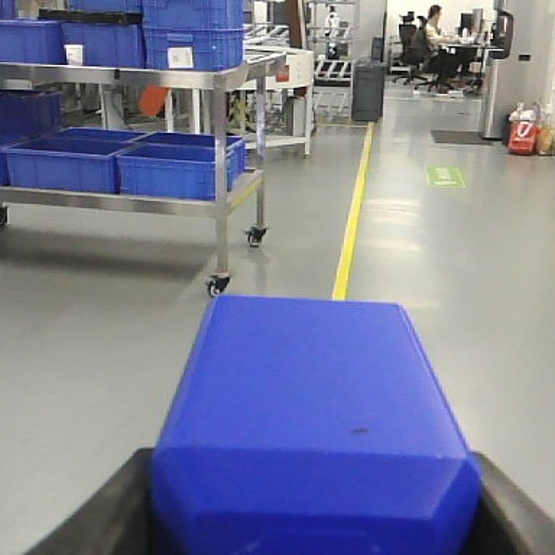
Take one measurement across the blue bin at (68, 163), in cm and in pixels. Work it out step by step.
Actual size ≈ 45.8 cm
Edge pixels: (7, 160), (118, 167)
Size in pixels = √((118 - 7)² + (167 - 160)²) = 111 px
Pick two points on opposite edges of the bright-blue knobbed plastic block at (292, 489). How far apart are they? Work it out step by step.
Actual size ≈ 4.4 cm
Edge pixels: (153, 493), (478, 485)
Size in pixels = √((478 - 153)² + (493 - 485)²) = 325 px
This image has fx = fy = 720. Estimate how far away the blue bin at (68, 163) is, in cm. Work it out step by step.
Depth = focal length × actual size / size in pixels = 720 × 45.8 / 111 = 297.1 cm
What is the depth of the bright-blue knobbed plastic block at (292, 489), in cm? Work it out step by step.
Depth = focal length × actual size / size in pixels = 720 × 4.4 / 325 = 9.7 cm
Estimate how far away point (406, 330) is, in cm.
14.9
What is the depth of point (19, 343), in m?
2.464
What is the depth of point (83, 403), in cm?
211.2
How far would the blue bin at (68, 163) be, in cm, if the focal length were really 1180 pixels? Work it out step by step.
Depth = focal length × actual size / size in pixels = 1180 × 45.8 / 111 = 486.9 cm
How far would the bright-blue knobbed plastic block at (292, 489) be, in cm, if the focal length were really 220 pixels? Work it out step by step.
Depth = focal length × actual size / size in pixels = 220 × 4.4 / 325 = 3.0 cm
